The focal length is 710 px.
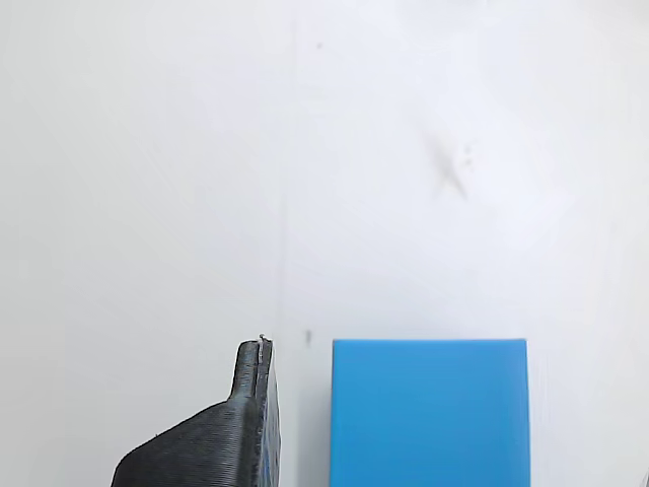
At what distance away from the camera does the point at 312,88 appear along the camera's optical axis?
0.905 ft

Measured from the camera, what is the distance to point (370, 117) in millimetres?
271

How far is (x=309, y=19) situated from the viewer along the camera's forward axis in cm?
28.6

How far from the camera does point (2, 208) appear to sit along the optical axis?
0.838 feet

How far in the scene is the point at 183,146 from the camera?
0.267 metres

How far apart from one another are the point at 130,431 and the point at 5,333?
0.064 m

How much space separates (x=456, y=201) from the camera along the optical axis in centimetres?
25.6

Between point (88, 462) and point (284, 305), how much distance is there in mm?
90

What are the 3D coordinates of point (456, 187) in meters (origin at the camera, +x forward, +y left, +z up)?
(0.258, -0.042, 0.022)

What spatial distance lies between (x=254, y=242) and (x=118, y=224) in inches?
2.13

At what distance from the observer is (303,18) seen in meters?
0.286

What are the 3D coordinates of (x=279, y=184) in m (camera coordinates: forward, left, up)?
(0.260, 0.024, 0.023)

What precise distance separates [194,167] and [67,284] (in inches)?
2.64

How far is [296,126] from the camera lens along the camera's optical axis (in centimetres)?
27.0

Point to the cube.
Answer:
[429,411]
